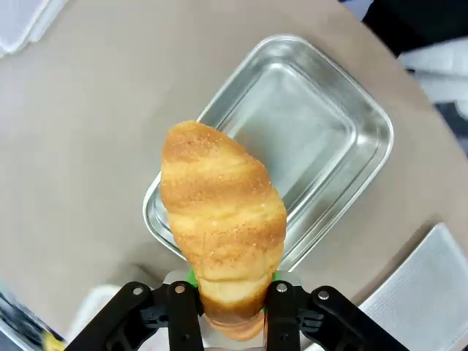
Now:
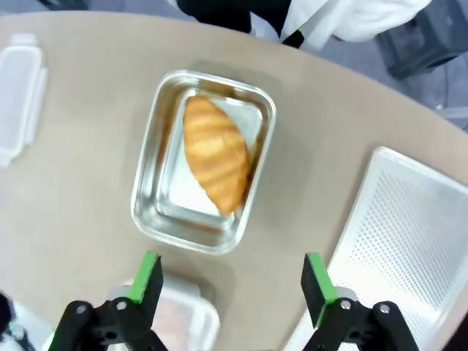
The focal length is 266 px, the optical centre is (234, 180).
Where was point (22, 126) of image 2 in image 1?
[36, 14]
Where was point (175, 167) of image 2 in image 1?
hidden
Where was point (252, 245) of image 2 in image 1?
hidden
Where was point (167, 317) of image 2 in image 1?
hidden
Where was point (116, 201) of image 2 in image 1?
[120, 161]
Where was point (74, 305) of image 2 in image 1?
on the gripper
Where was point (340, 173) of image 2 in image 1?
[392, 237]
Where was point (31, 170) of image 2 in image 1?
[24, 74]
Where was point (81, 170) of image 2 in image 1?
[88, 102]
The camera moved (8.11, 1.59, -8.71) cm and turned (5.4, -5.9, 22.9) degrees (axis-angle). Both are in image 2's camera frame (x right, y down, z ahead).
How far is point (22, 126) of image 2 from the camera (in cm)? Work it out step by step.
Match in image 1: (36, 14)
Lens distortion: too large to triangulate
Depth ≈ 32.4 cm
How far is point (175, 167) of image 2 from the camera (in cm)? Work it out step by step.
Match in image 1: hidden, so can't triangulate
Depth ≈ 32.2 cm
